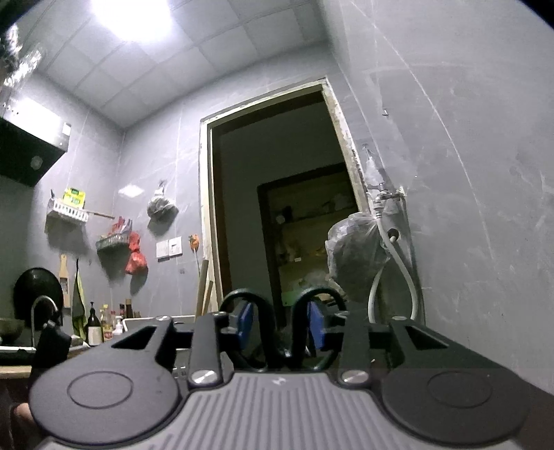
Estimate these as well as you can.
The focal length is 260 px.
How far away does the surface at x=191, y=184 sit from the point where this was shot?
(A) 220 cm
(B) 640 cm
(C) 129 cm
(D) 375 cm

C

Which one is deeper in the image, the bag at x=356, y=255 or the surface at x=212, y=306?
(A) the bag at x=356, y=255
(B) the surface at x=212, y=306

B

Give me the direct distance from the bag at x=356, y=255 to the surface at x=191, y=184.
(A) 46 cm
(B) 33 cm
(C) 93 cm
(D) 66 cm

C

